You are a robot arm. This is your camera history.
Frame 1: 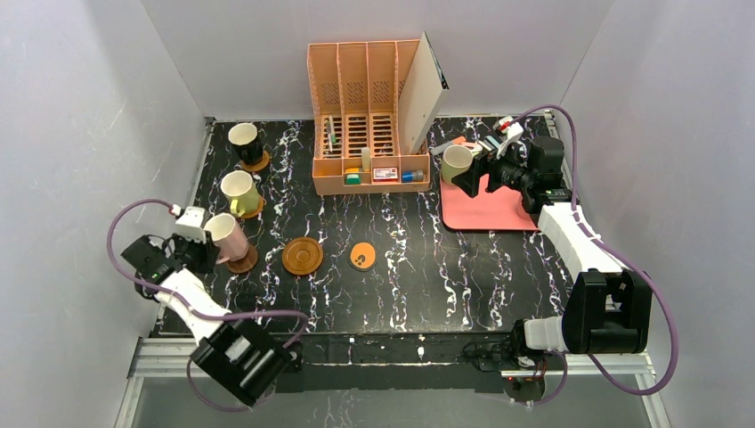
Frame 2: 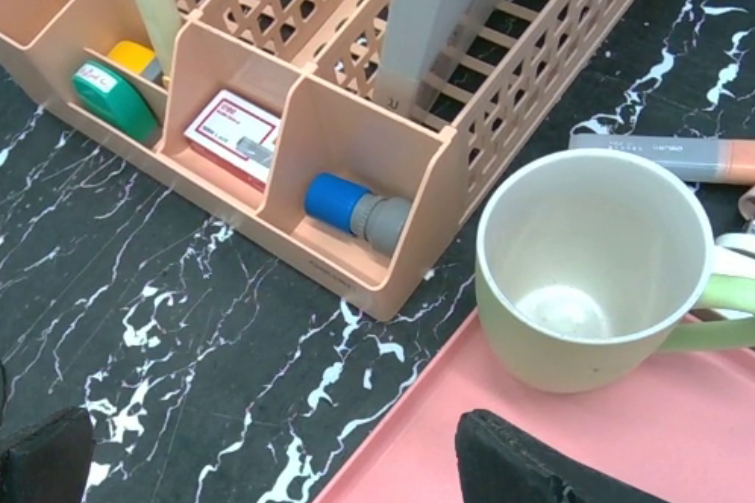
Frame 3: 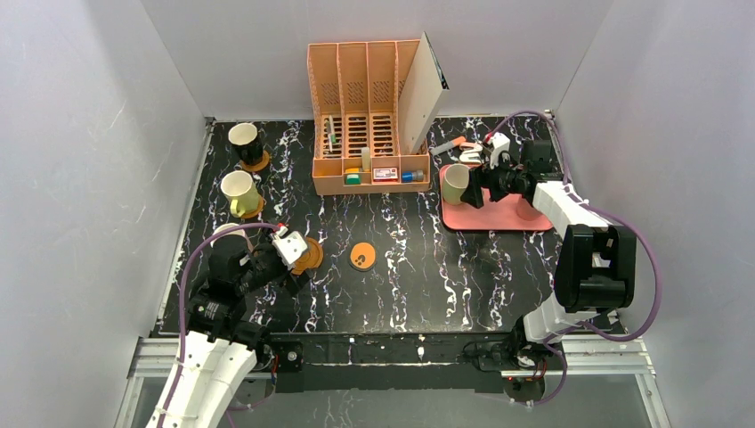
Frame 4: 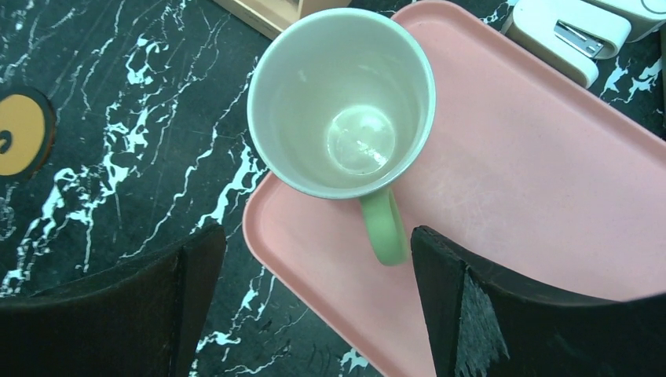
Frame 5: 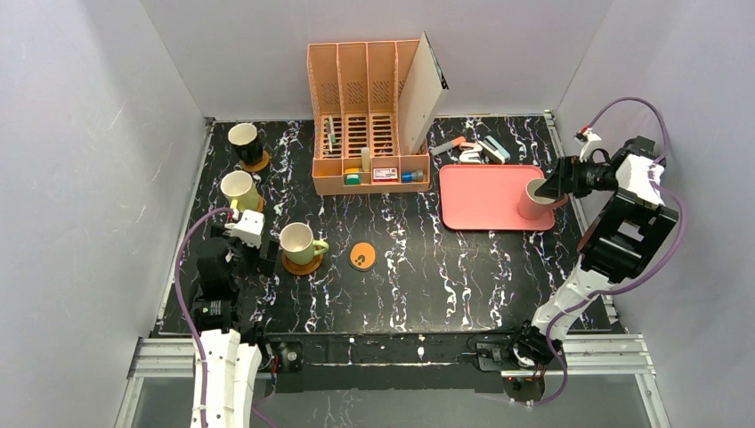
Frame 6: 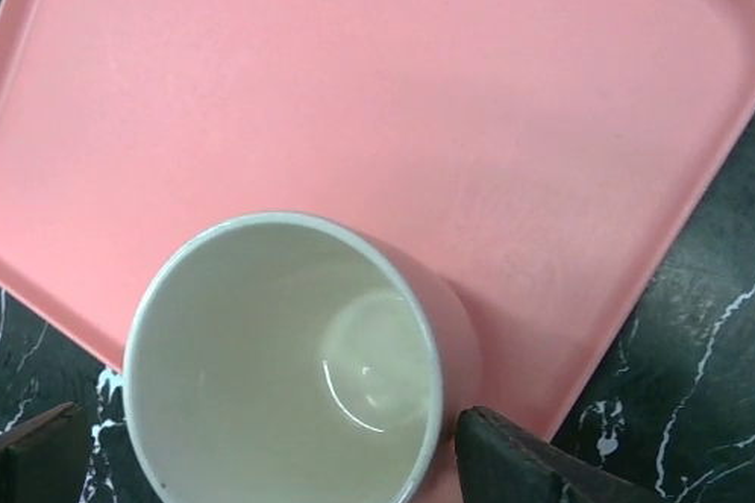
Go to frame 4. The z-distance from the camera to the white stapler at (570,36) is 0.202 m.
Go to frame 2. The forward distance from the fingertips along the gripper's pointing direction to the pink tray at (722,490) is 0.053 m.
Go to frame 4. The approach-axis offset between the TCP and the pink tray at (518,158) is 0.076 m.
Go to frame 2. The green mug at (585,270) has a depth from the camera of 0.310 m.
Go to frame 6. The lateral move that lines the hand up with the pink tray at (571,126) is 0.097 m right.
